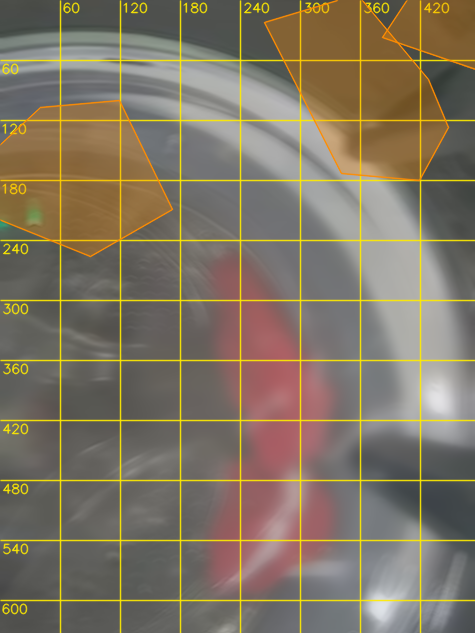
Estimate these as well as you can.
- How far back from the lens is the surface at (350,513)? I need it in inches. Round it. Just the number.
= 14
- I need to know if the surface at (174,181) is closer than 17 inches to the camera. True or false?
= true
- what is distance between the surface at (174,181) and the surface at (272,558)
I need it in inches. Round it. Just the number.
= 8
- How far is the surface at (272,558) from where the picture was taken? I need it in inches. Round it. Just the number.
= 15
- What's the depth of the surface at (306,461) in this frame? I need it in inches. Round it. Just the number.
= 15
